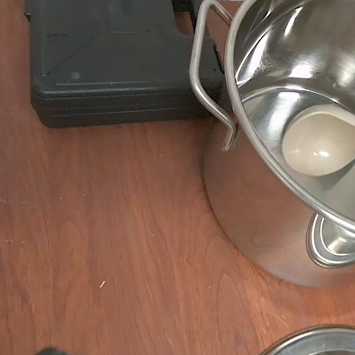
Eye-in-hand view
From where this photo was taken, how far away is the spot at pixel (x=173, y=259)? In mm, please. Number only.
411

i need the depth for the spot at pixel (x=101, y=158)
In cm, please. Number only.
44.5

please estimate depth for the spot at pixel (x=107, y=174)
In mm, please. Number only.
439

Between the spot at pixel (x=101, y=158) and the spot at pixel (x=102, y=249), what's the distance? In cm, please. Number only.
8.7

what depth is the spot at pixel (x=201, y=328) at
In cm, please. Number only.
38.9

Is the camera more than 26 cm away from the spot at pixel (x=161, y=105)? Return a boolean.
True

